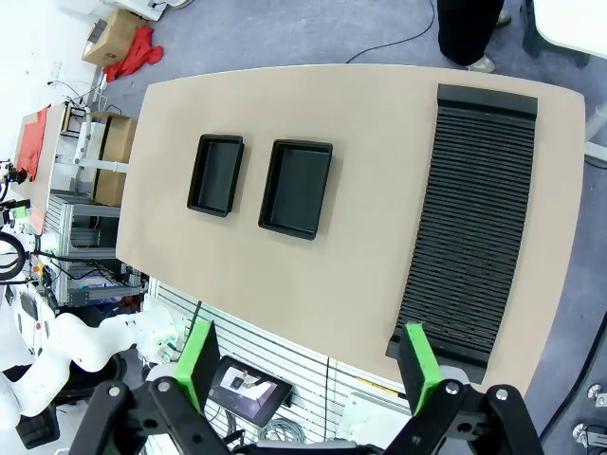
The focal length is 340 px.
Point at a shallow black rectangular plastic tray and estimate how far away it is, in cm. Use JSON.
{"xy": [298, 172], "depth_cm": 69.6}
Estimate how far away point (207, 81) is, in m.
0.842
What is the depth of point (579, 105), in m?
0.424
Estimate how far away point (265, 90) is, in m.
0.745
